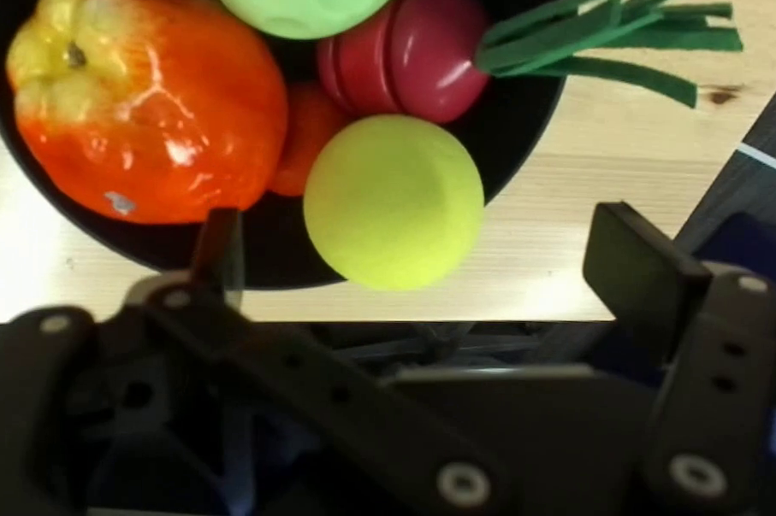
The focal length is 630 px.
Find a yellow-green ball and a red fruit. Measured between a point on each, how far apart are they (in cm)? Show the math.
Yellow-green ball: at (392, 201), depth ≈ 19.3 cm
Red fruit: at (157, 97), depth ≈ 16.3 cm
Offset in the image plane ≈ 6.9 cm
Depth offset = 19.3 - 16.3 = 3.0 cm
Distance = √(offset in the image plane² + depth offset²) = √(6.9² + 3.0²) = 7.5 cm
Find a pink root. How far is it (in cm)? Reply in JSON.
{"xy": [437, 46], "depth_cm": 19.4}
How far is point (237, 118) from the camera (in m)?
0.177
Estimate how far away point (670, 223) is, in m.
0.341
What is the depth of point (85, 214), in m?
0.208
